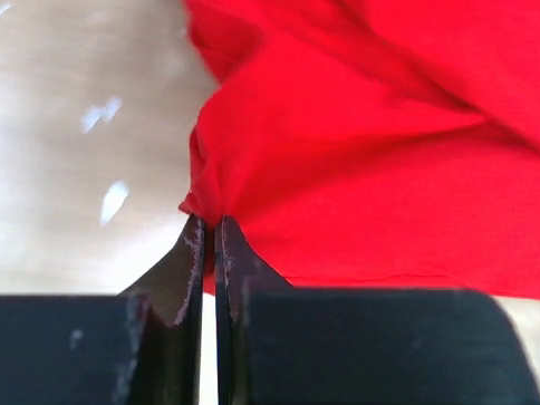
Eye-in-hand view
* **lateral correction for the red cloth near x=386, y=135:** right
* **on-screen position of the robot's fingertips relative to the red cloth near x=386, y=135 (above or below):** below
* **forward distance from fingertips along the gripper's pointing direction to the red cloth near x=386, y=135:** 3.0 in
